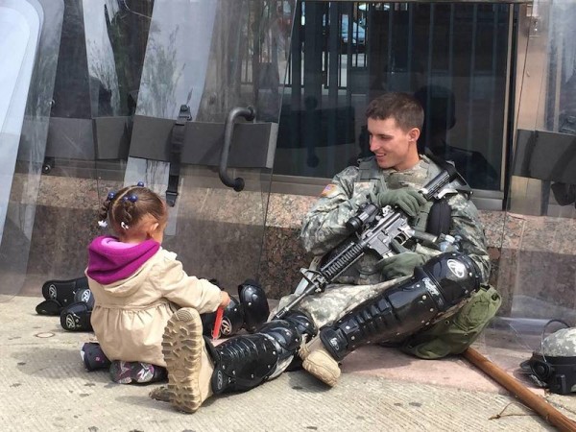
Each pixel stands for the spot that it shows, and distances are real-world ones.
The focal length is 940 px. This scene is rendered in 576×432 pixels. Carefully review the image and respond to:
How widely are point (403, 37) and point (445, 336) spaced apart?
72.8 inches

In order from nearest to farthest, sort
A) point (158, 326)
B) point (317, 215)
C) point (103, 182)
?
point (158, 326), point (317, 215), point (103, 182)

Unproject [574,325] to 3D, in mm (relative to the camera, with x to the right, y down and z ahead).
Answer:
(1168, 448, 3846)

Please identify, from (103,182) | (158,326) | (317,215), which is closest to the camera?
(158,326)

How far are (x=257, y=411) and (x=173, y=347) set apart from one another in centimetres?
42

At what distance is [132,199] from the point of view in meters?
3.36

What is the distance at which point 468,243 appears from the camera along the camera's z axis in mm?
3973

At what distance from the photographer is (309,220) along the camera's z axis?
4070 millimetres

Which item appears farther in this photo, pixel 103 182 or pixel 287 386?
pixel 103 182

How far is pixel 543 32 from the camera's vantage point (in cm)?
395

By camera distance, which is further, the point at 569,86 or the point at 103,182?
the point at 103,182

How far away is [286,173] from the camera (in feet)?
17.3

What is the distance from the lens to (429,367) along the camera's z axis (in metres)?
3.79

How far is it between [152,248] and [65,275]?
1.62 metres

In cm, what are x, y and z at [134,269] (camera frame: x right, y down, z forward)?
(-54, 19, 336)

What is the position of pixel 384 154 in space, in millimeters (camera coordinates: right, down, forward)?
(422, -271, 4121)

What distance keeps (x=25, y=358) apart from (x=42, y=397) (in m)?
0.48

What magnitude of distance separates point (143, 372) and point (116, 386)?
114 mm

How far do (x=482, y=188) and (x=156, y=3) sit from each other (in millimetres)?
1924

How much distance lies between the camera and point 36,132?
4.80m

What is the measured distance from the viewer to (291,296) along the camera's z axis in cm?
392

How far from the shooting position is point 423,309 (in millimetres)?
3535

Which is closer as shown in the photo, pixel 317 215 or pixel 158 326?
pixel 158 326
